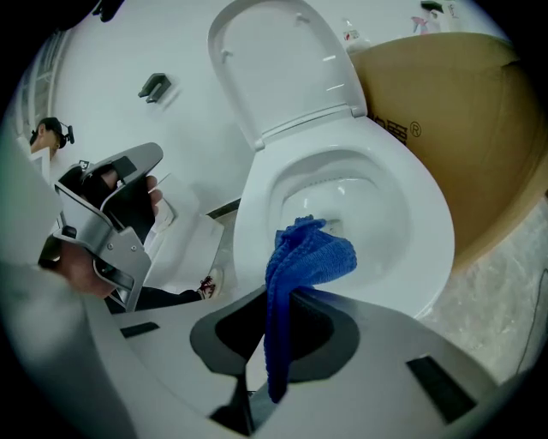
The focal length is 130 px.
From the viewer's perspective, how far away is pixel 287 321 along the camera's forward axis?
0.084m

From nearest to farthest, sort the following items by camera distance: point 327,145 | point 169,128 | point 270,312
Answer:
point 270,312, point 327,145, point 169,128

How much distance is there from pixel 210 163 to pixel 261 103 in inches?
25.90

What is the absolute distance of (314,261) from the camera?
0.093 meters

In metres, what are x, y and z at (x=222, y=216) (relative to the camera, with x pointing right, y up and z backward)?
(-0.530, 0.042, -1.195)

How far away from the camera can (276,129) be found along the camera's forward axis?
1.266 feet

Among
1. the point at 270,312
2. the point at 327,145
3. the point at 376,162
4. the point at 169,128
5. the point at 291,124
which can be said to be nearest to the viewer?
the point at 270,312

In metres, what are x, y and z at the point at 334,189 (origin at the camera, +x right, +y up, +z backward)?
(0.188, 0.100, -0.392)

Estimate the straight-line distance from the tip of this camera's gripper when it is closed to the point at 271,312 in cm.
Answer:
2.7

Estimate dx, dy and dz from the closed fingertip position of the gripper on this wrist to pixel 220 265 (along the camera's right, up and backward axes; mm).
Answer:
(-416, -283, -790)

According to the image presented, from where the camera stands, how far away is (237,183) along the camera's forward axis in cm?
96.6

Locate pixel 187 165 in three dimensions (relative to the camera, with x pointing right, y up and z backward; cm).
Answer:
(-68.1, 42.2, -82.9)

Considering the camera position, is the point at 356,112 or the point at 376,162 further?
the point at 356,112

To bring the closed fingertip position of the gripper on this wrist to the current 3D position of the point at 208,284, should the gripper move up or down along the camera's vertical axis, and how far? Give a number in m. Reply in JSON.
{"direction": "down", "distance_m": 0.412}

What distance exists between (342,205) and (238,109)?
0.476 m

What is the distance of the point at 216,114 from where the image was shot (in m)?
0.584

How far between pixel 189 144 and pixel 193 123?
151 mm

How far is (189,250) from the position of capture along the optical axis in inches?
30.78

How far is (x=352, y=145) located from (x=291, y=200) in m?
0.240

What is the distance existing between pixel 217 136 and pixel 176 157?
38.4 cm

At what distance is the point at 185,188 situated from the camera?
809mm

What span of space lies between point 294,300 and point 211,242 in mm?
1041

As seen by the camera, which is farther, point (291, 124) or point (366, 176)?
point (291, 124)

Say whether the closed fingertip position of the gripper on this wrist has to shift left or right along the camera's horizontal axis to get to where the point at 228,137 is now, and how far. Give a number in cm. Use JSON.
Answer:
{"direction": "left", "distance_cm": 29.8}

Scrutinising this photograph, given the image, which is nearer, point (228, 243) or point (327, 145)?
point (327, 145)

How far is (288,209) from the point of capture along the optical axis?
0.414 m

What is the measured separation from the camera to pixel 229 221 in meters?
1.113
